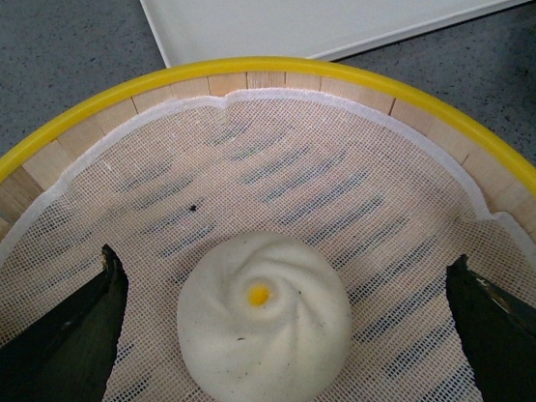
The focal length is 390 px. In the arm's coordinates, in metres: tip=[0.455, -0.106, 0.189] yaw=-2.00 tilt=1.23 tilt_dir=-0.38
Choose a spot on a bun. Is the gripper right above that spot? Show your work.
Bun: at (264, 334)
Where the gripper would land: (283, 297)
Offset right in the image ≈ -0.005 m
Offset up in the image ≈ -0.010 m
Image right, in the arm's axes = (cos(yaw), sin(yaw)) = (cos(-2.00), sin(-2.00)) = (-0.416, -0.909)
Image up, in the arm's axes = (-sin(yaw), cos(yaw)) = (0.909, -0.416)
Move = offset right × image right + offset up × image up = -0.005 × (-0.416, -0.909) + (-0.010) × (0.909, -0.416) = (-0.007, 0.009) m
New position = tip + move = (0.455, -0.106) + (-0.007, 0.009) = (0.448, -0.097) m
Length of the move = √((-0.007)² + 0.009²) = 0.011 m
Lined up (within 0.02 m)? 0.011 < 0.02, so yes
